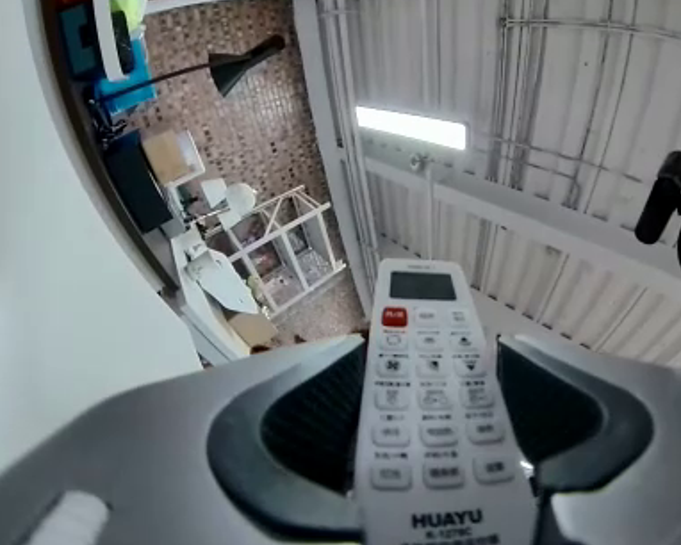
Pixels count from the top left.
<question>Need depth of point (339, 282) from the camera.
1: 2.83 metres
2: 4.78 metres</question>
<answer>2</answer>
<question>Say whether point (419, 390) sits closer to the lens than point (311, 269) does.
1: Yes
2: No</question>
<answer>1</answer>
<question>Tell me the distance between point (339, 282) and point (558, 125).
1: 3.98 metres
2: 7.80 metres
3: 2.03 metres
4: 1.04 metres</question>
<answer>1</answer>
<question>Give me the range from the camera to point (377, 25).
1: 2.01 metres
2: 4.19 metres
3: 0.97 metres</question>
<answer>1</answer>
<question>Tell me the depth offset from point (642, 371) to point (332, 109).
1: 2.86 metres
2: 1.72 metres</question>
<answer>1</answer>
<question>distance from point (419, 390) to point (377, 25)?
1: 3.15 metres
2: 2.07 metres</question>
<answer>1</answer>
